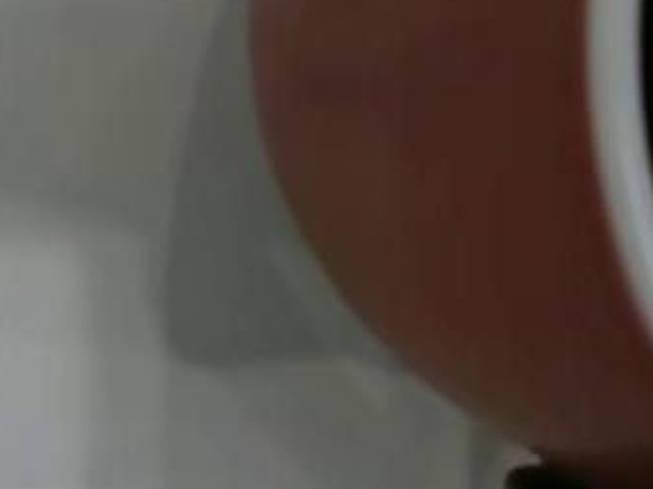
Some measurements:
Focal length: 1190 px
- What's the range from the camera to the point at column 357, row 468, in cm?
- I'd estimate 16.4 cm.
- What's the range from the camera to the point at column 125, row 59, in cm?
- I'd estimate 15.0 cm.
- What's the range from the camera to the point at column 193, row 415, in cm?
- I'd estimate 15.9 cm.
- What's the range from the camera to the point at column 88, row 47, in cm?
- I'd estimate 15.0 cm.
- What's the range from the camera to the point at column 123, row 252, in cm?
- I'd estimate 15.4 cm.
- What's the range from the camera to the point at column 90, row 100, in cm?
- I'd estimate 15.0 cm.
